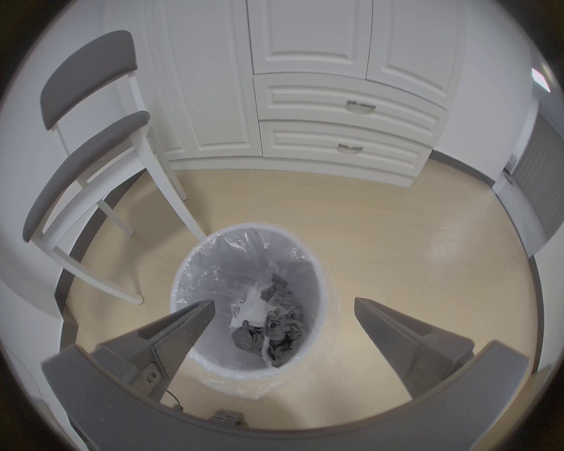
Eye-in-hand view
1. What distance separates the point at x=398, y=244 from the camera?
48.9 cm
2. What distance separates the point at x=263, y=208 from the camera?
61.1 cm
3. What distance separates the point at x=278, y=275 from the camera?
25.2 cm
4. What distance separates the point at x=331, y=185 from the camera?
68.9 cm
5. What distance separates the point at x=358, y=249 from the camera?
48.8 cm
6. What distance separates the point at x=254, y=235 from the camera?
25.8 cm
